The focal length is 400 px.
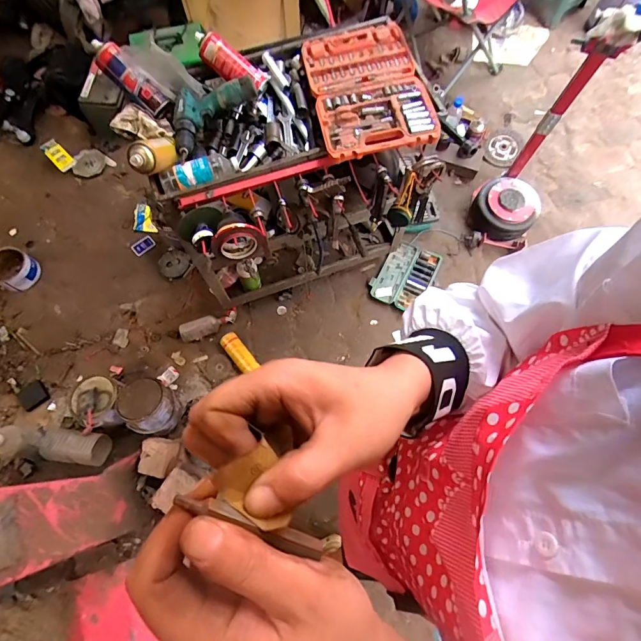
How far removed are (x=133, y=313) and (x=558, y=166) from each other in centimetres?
189.7

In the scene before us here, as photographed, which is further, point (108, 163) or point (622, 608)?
point (108, 163)

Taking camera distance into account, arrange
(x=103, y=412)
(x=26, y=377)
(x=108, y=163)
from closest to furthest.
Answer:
(x=103, y=412), (x=26, y=377), (x=108, y=163)

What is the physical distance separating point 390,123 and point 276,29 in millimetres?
1132

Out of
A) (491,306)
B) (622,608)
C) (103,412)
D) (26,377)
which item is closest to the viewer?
(622,608)

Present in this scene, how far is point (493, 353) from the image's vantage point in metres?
0.311

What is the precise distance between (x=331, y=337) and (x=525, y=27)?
157.7 centimetres

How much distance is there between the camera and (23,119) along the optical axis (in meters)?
1.707

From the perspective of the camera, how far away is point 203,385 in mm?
1443

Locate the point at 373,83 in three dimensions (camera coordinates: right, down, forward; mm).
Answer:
(120, -533, 890)

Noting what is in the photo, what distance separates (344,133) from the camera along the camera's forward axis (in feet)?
2.790

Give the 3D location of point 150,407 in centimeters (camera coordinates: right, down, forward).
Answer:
(-52.9, 27.0, 123.6)

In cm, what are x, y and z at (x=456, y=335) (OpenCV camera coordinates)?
(10.7, 1.2, 30.9)

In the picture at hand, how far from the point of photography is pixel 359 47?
0.924m

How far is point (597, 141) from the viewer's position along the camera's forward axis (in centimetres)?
178.1

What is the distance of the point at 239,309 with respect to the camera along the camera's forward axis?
1485mm

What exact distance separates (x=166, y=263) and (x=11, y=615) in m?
1.238

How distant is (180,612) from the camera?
155 millimetres

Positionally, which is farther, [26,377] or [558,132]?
[558,132]

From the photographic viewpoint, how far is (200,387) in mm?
1447

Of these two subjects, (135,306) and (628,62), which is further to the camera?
(628,62)

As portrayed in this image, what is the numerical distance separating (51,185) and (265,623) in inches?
77.23

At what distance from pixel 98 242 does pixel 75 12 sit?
0.894 metres
